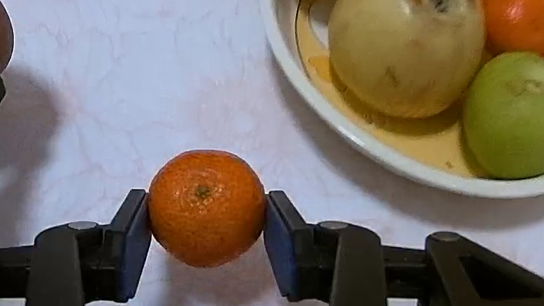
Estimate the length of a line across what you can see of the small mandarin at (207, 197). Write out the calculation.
Real size ~ 3.2 cm
Opposite edges: (207, 150), (207, 267)
Size in the image = 267 - 150 = 117 px
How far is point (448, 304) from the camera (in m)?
0.068
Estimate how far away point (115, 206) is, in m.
0.209
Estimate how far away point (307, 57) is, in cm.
24.6
